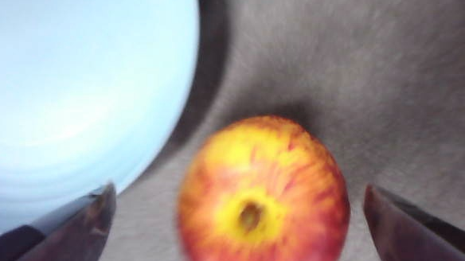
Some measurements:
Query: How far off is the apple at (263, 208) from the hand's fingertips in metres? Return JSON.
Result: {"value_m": 0.010}
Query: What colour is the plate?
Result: Pale blue
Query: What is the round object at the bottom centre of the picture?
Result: It is a fruit that looks like an apple.
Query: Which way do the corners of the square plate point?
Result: The plate has no corners, because its visible edge is rounded rather than square.
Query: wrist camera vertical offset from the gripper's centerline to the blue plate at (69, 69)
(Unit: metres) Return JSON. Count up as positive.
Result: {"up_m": 0.030}
